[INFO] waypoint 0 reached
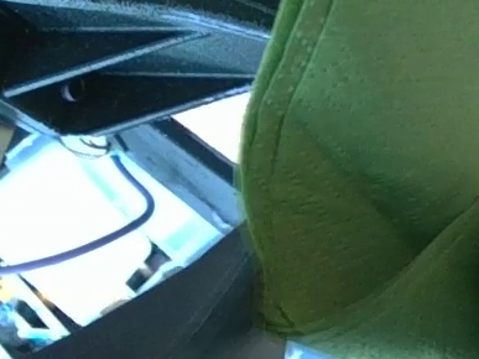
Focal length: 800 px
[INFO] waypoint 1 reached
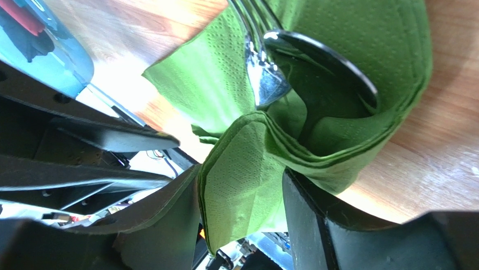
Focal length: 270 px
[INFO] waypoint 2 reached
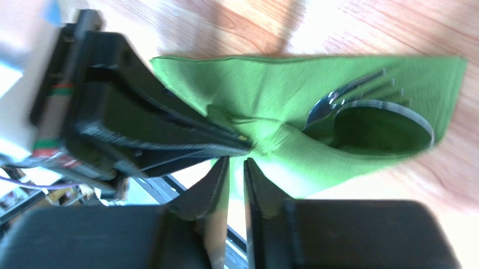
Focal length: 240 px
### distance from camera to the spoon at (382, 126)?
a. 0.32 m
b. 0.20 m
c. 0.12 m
c. 0.12 m

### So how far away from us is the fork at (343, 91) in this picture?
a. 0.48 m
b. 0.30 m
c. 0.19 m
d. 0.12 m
d. 0.12 m

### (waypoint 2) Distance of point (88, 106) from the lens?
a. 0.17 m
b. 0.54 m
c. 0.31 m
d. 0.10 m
d. 0.10 m

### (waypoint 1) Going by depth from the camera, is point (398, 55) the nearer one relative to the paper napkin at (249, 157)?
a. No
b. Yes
b. Yes

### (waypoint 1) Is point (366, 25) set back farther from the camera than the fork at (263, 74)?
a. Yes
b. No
b. No

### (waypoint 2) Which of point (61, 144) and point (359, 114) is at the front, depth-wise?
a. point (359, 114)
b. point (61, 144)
b. point (61, 144)

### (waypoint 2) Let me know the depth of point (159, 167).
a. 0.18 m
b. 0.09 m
a. 0.18 m

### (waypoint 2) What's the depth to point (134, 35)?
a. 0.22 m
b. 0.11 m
a. 0.22 m

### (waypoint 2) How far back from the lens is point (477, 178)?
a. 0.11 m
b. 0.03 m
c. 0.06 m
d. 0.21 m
a. 0.11 m

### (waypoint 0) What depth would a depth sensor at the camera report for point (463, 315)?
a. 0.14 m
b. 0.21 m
a. 0.14 m

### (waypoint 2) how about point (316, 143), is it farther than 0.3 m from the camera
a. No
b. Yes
a. No

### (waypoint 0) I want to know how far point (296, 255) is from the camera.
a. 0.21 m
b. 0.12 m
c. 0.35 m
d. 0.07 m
b. 0.12 m

